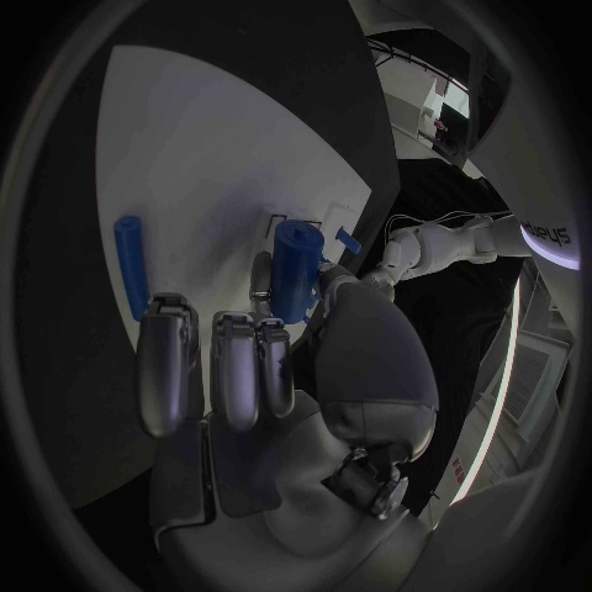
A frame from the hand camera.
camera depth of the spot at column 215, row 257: 12 cm.
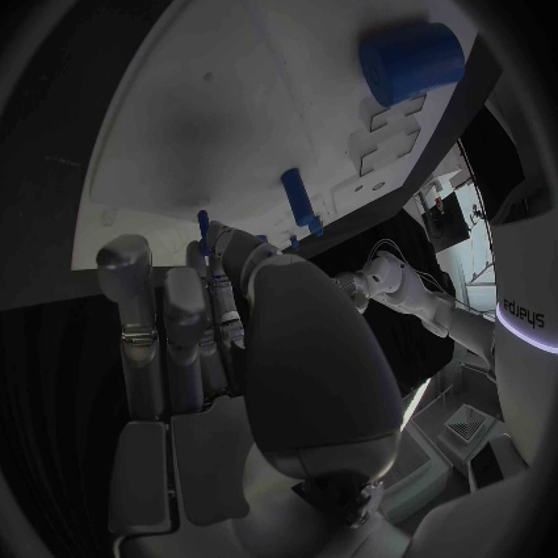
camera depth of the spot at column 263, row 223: 24 cm.
